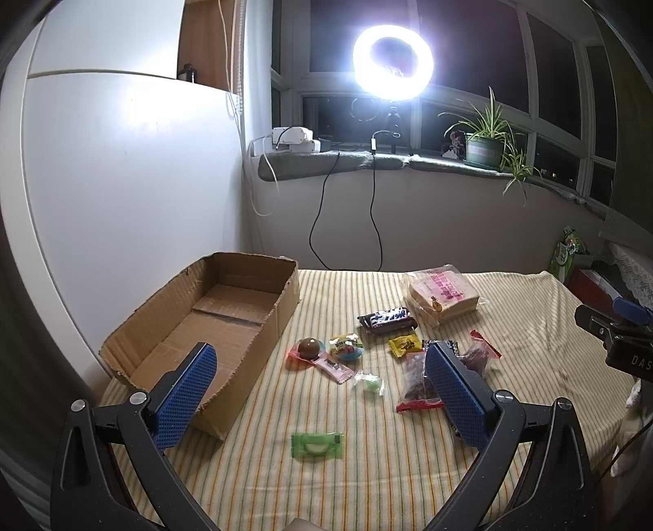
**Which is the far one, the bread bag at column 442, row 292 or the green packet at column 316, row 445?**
the bread bag

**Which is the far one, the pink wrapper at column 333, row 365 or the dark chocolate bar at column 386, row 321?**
the dark chocolate bar

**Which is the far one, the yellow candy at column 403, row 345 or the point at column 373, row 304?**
the point at column 373, row 304

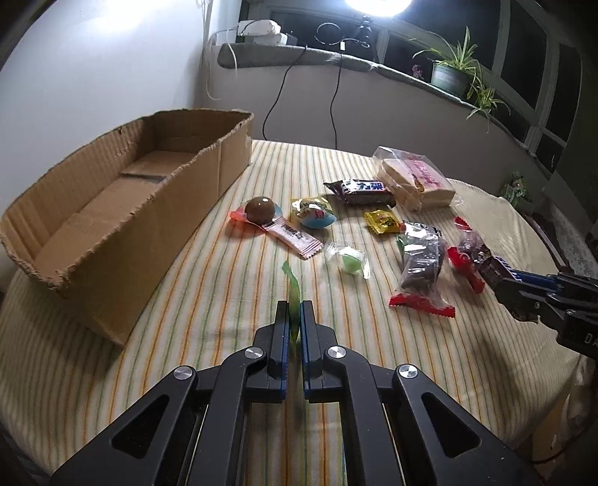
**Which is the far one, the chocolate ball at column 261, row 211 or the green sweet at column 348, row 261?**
the chocolate ball

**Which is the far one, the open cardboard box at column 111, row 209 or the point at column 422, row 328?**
the open cardboard box at column 111, row 209

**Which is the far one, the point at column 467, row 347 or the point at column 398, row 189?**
the point at column 398, row 189

